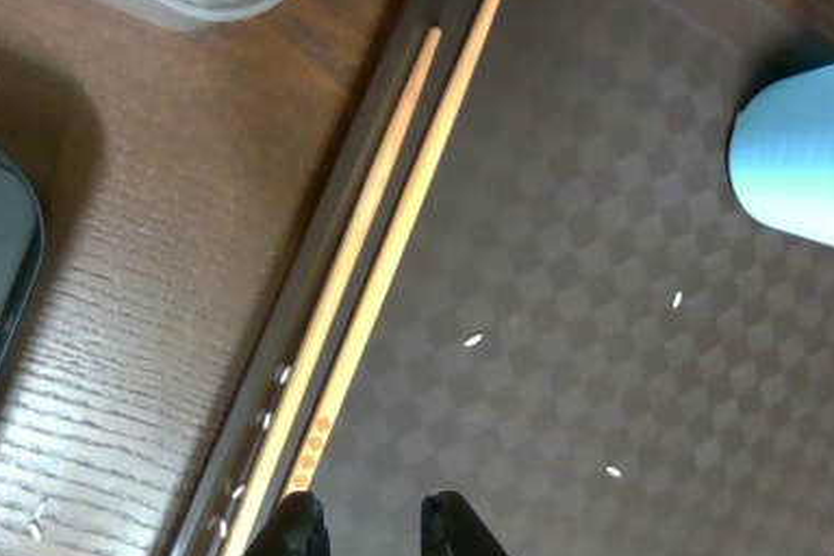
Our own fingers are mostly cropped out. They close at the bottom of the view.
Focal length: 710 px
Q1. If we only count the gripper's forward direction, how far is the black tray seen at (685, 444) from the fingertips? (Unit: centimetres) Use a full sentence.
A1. Along where the gripper points, the separation between its tips and the black tray seen at (685, 444) is 15.8 centimeters.

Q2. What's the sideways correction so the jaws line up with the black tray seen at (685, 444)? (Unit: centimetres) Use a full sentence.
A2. Lining my fingers up with the black tray seen at (685, 444) takes a sideways move of 12.8 centimeters to the right.

